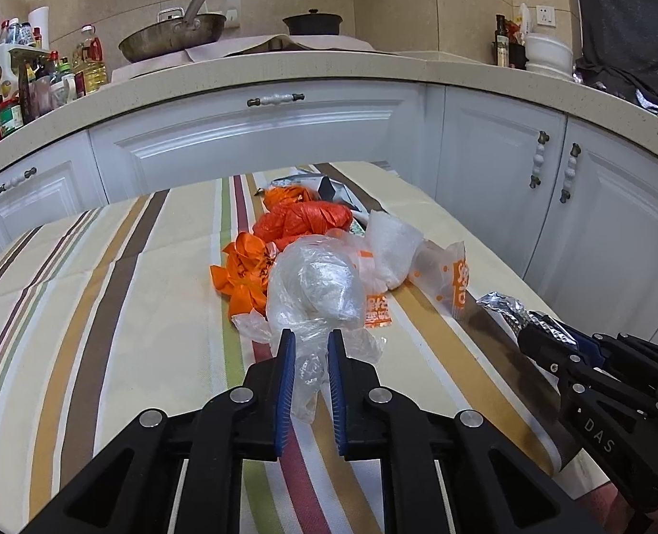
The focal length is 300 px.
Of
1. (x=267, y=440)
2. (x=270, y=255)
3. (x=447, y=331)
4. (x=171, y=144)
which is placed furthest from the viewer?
(x=171, y=144)

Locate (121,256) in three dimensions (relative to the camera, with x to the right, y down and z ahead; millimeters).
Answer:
(-237, -13, 280)

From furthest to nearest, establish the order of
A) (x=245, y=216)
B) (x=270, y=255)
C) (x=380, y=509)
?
(x=245, y=216), (x=270, y=255), (x=380, y=509)

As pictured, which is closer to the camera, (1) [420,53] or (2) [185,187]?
(2) [185,187]

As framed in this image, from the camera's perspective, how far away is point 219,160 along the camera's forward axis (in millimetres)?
551

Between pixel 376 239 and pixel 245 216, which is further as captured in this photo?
pixel 245 216

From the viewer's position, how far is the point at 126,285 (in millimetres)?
235

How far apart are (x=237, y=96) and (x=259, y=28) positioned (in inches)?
25.84

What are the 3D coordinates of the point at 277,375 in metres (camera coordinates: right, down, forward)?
(-0.016, 0.035, 0.089)

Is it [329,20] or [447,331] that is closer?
[447,331]

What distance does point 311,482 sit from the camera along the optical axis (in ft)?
0.37

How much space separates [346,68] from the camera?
532 millimetres

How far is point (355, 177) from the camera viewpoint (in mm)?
435

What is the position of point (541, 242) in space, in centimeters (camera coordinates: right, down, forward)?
(45.2, -5.1, 50.9)

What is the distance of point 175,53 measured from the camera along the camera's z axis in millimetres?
504

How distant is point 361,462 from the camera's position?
0.12 meters

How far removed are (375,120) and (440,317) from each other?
0.60 m

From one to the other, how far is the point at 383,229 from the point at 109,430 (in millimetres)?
231

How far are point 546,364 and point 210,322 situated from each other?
0.728ft

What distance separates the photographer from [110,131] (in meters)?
0.41

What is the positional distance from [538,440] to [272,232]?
0.26 metres

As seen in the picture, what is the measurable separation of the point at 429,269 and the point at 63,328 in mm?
320

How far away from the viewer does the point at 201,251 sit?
0.28 m
